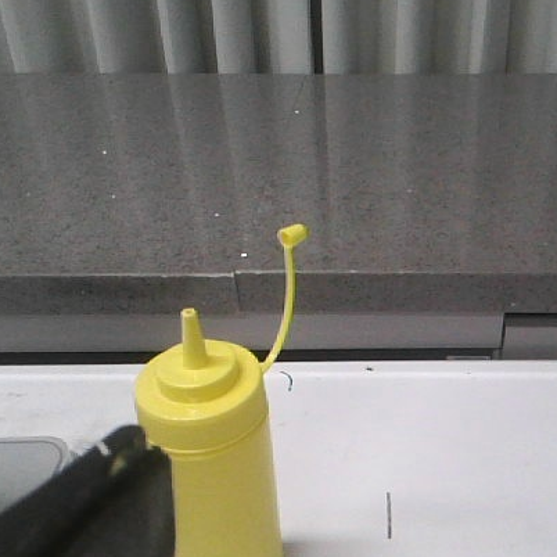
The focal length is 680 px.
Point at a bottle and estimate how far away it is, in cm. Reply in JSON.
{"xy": [200, 398], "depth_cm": 31.2}
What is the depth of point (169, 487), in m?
0.118
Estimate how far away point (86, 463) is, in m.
0.097
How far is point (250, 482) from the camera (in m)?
0.338
